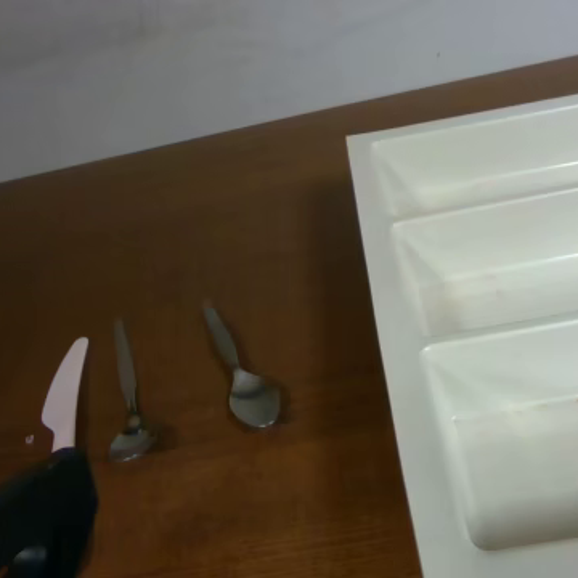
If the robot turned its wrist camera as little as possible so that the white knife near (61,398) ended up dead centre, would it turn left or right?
left

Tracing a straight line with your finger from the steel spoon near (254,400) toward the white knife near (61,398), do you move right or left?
left

